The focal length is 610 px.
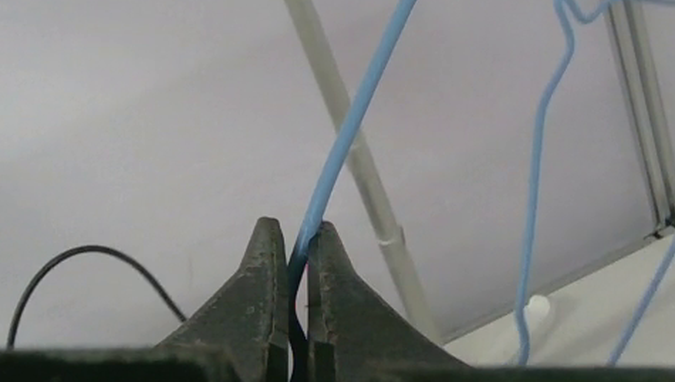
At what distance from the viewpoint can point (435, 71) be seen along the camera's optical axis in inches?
29.38

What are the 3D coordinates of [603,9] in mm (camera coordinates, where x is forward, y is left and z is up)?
(740, -319, 220)

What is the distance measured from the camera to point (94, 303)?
30.12 inches

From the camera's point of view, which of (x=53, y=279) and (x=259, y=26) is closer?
(x=259, y=26)

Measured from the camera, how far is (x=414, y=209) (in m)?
0.809

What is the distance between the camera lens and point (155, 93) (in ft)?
2.249

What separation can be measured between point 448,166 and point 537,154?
4.62 inches

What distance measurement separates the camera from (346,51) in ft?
2.344

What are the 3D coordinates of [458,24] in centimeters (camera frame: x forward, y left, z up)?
(73.0, -14.3, 19.9)

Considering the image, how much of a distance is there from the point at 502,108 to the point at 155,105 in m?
0.427

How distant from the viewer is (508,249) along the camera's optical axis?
2.819ft

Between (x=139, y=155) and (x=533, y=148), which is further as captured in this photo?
(x=533, y=148)

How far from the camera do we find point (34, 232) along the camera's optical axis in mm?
716

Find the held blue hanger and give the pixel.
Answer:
[368,81]

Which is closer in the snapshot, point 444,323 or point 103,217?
point 103,217

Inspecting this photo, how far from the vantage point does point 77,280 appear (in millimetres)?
749

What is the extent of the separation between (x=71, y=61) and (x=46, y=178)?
142mm

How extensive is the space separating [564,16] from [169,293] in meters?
0.600
